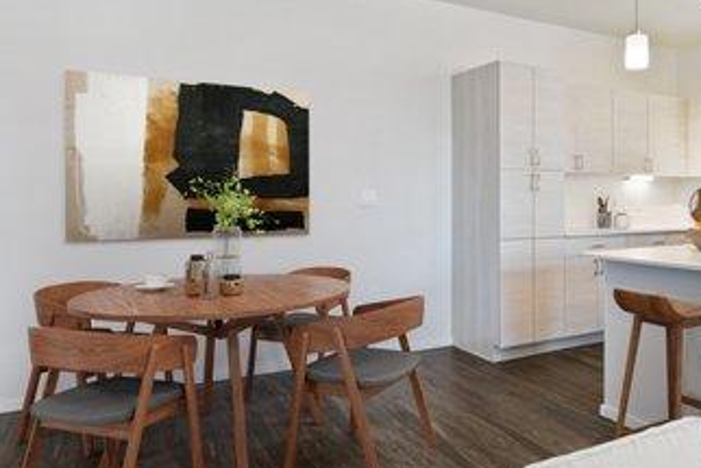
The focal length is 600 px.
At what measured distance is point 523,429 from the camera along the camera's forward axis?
319cm

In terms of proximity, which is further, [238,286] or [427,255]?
[427,255]

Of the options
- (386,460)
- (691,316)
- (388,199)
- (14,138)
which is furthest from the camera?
(388,199)

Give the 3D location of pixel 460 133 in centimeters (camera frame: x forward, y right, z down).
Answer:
(476, 91, -82)

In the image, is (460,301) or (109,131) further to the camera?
(460,301)

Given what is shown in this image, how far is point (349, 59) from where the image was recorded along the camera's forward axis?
449cm

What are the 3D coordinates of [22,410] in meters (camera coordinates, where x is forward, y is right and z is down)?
(3.69, -1.71, 0.94)

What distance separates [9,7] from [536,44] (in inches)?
152

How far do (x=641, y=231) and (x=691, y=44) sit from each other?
226 centimetres

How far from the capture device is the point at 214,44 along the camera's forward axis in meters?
4.16

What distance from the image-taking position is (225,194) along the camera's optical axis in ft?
12.1

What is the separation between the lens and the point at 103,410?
251cm

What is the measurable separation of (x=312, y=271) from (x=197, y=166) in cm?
102

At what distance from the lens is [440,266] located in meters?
4.87

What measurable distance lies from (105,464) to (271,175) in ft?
6.58

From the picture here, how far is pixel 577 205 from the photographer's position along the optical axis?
5.34 metres

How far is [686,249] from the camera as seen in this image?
3143 mm

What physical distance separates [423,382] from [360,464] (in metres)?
1.24

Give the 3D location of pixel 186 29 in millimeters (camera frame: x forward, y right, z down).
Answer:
(4089, -1025, -1336)

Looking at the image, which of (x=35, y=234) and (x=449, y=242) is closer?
(x=35, y=234)

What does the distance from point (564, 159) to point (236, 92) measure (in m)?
2.55

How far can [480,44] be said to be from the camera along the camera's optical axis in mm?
4920

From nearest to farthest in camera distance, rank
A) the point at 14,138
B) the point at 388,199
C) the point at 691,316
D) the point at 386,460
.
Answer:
the point at 691,316 → the point at 386,460 → the point at 14,138 → the point at 388,199
